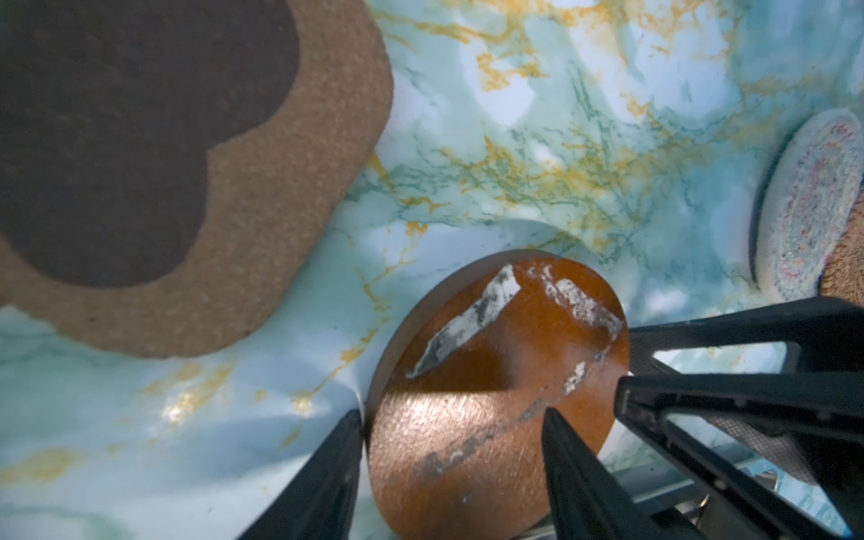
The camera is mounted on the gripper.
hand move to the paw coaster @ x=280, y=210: left: 3.9 cm; up: 6.4 cm; forward: 0.6 cm
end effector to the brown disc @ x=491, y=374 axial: 0.9 cm
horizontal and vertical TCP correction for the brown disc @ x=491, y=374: right: 1.4 cm; up: 1.1 cm
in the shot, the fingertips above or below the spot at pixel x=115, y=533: above
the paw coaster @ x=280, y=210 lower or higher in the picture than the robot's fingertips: higher
